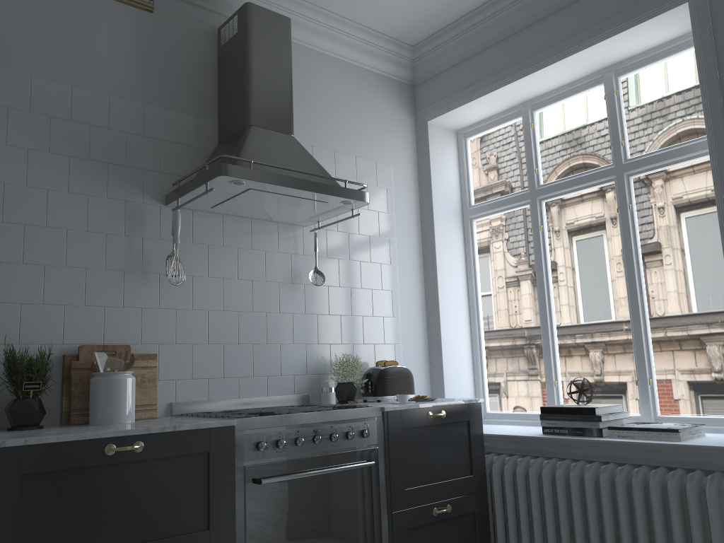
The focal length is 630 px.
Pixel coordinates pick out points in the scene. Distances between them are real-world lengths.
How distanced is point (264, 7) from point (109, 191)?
1.43 meters

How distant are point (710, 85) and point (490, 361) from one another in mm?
2068

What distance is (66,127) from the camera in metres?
2.80

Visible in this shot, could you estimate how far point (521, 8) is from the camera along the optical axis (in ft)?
11.9

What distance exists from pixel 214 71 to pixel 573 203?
219cm

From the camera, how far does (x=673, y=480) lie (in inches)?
104

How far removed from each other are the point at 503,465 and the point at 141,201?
2.30 metres

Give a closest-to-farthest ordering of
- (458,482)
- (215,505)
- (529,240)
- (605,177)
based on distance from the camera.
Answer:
(215,505)
(458,482)
(605,177)
(529,240)

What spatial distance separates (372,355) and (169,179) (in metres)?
1.55

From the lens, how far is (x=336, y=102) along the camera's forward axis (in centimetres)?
388

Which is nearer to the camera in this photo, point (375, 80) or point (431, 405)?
point (431, 405)

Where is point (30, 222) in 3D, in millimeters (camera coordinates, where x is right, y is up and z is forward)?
(-1399, 208, 2648)

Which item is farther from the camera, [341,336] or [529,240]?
[529,240]

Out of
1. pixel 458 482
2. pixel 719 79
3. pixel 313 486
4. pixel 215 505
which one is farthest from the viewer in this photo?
pixel 458 482

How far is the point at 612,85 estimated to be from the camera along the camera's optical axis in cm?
358

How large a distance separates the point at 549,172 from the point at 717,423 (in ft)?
5.57

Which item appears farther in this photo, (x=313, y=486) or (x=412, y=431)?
(x=412, y=431)

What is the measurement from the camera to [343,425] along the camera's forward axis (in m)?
2.79

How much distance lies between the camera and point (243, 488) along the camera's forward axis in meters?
2.43

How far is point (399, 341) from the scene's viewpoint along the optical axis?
392cm

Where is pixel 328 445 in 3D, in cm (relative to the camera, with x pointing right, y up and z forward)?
(-15, -76, 272)

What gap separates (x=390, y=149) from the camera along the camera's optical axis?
4.13 metres

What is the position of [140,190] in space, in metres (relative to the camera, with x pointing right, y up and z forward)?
(-1.05, 0.38, 2.98)
